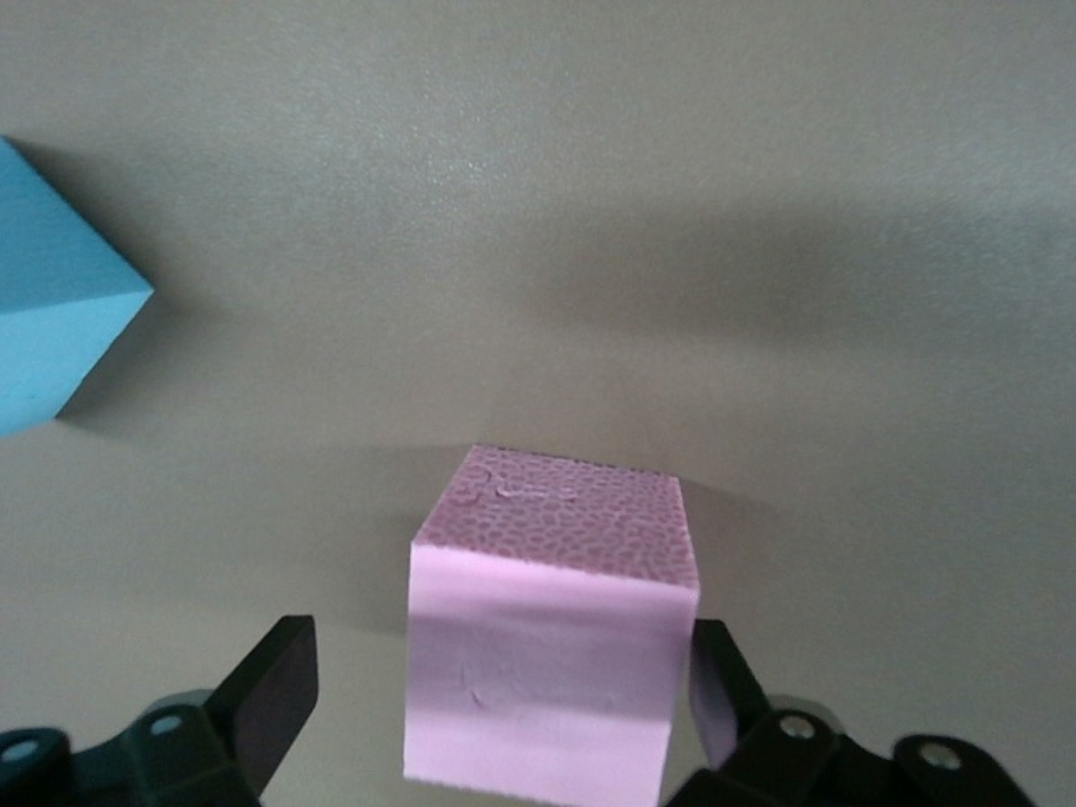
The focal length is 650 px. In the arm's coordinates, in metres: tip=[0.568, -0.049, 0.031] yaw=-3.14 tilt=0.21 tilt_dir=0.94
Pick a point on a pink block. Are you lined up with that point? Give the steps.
Pink block: pixel (552, 632)
Where the gripper would land: (502, 656)
Gap right in the picture ≈ 0.015 m
Gap up in the picture ≈ 0.021 m
Picture right, in the arm's axes = (cos(yaw), sin(yaw)) = (cos(-3.14), sin(-3.14)) = (-1.000, -0.002)
Picture up, in the arm's axes = (-sin(yaw), cos(yaw)) = (0.002, -1.000)
Move = gap right × picture right + gap up × picture up = 0.015 × (-1.000, -0.002) + 0.021 × (0.002, -1.000) = (-0.015, -0.021) m
Goal = tip + move = (0.568, -0.049) + (-0.015, -0.021) = (0.553, -0.070) m
Length of the move = √((-0.015)² + (-0.021)²) = 0.026 m
Lined up (within 0.02 m)? 0.026 ≥ 0.02, so no
